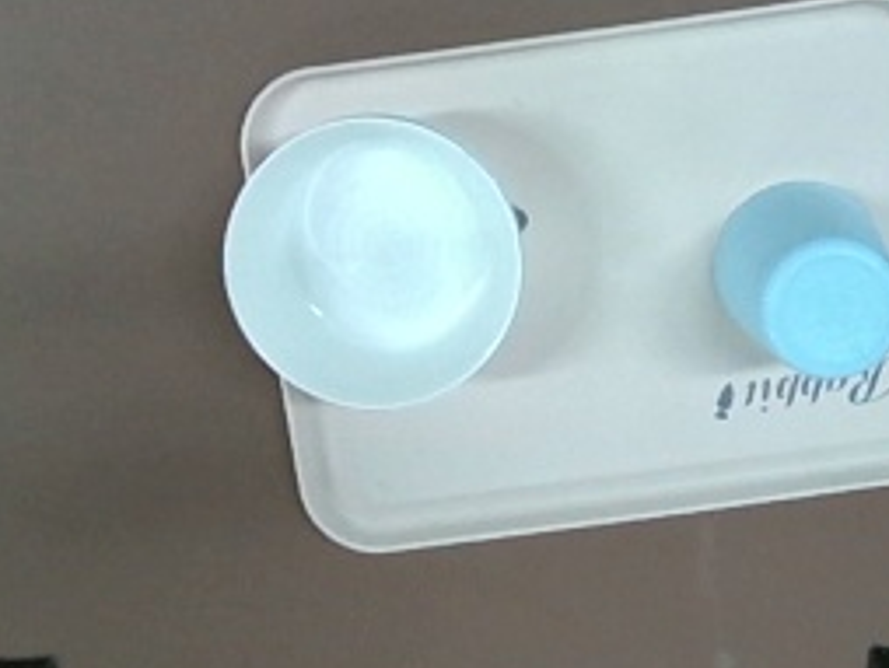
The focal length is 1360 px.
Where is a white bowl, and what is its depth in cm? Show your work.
Location: (376, 267)
Edge pixels: (222, 262), (523, 262)
Apparent size = 523 - 222 = 301 px
Actual size: about 12.1 cm
Distance from the camera = focal length * actual size / apparent size = 1360 * 12.1 / 301 = 54.7 cm
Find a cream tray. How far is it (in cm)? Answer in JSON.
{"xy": [614, 449], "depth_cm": 61.3}
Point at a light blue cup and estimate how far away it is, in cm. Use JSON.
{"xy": [810, 281], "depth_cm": 51.6}
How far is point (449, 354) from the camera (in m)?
0.566
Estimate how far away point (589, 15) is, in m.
0.588
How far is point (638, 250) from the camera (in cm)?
60.1
